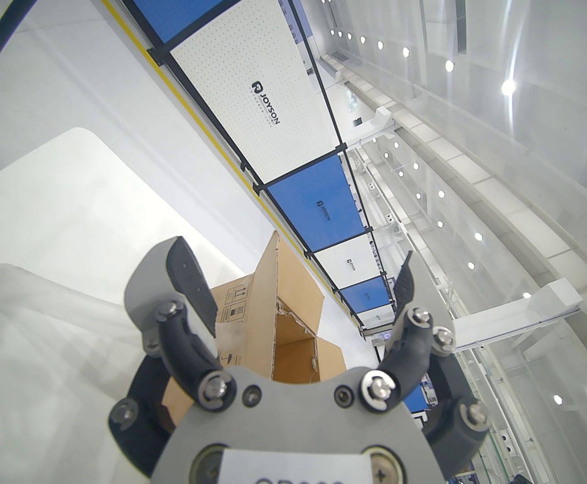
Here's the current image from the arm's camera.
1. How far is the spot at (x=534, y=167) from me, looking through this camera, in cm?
519.9 centimetres.
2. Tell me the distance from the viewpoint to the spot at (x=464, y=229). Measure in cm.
727.7 centimetres.
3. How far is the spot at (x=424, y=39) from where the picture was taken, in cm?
705.6 centimetres.
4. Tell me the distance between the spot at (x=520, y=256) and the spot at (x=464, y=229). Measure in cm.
181.2 centimetres.
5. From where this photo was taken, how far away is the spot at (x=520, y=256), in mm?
5793 millimetres.
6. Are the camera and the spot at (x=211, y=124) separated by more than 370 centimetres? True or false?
False.
